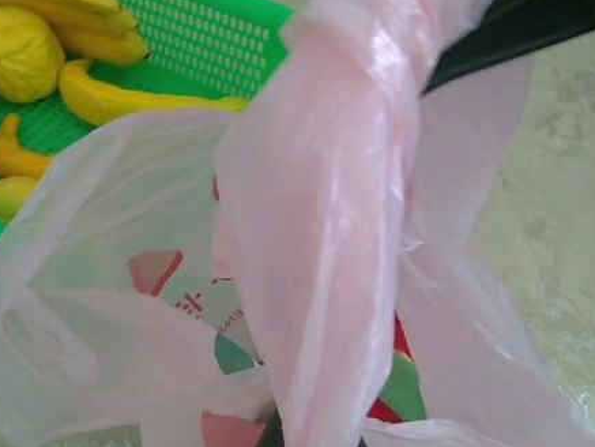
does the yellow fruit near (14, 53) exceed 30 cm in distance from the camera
yes
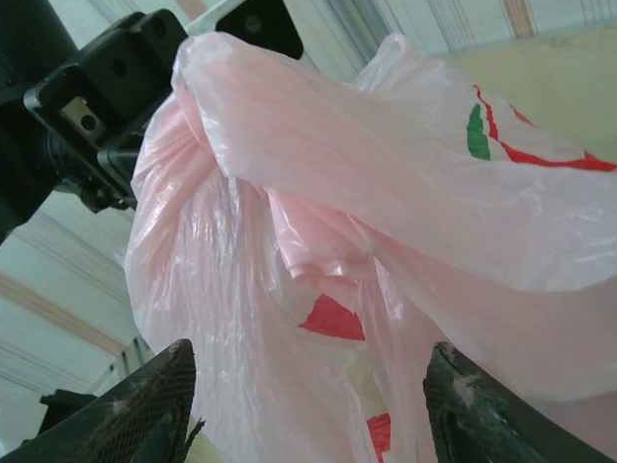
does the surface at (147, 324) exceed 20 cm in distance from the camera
no
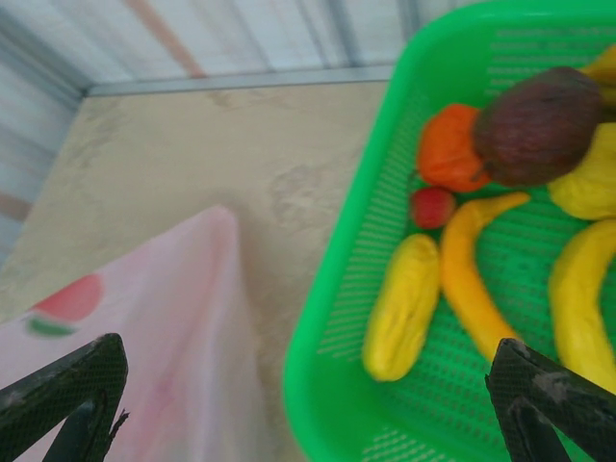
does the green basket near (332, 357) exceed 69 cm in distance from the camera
no
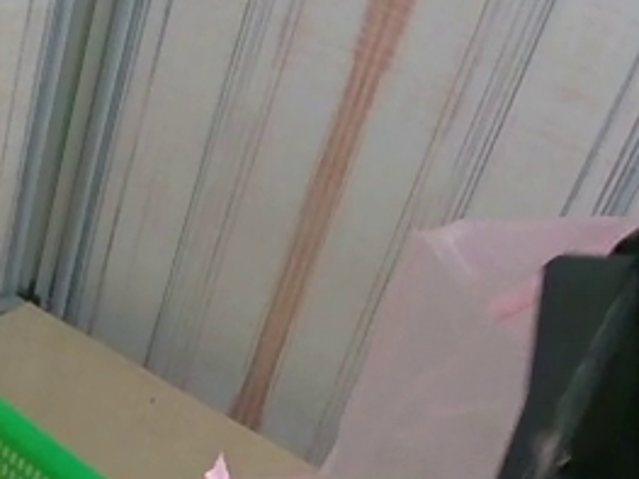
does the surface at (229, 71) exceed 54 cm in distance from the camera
yes
